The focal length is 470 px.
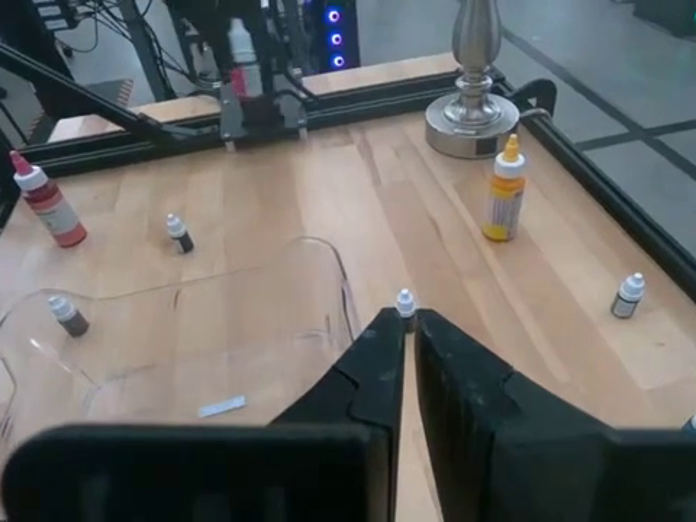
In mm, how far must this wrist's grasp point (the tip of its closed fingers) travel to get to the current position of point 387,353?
29

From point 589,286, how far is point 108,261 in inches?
20.08

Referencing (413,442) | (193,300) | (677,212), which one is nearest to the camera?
(413,442)

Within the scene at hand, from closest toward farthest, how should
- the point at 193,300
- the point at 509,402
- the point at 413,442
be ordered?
1. the point at 509,402
2. the point at 413,442
3. the point at 193,300

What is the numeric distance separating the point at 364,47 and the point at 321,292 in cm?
284.9

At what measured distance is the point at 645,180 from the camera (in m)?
1.972

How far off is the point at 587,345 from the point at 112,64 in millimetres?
2545

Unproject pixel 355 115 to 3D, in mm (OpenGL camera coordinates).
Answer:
(13, 220, -710)

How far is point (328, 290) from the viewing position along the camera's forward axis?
0.471 meters

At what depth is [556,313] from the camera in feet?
1.376

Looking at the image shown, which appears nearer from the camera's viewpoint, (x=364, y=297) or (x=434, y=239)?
(x=364, y=297)

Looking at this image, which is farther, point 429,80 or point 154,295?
point 429,80

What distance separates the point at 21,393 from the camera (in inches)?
16.51

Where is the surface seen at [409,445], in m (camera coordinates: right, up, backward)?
(0.046, -0.136, -0.346)

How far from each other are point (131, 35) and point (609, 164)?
2111mm

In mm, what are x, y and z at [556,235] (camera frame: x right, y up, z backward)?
(222, 27, -494)

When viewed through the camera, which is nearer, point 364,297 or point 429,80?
point 364,297

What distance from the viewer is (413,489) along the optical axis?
0.323 m

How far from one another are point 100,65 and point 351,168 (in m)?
2.200

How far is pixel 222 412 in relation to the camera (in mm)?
384

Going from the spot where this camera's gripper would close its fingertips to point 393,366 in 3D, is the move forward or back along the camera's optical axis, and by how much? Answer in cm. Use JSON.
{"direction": "back", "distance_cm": 3.2}

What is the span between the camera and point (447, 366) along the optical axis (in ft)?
0.261

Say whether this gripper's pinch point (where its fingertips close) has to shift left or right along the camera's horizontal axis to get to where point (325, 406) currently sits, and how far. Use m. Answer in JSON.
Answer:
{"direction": "left", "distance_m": 0.018}

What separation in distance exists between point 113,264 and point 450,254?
372mm

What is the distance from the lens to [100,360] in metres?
0.437

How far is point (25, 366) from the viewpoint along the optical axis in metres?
0.440

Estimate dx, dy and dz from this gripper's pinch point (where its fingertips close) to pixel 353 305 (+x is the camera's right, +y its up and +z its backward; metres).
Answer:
(-0.009, -0.024, -0.344)
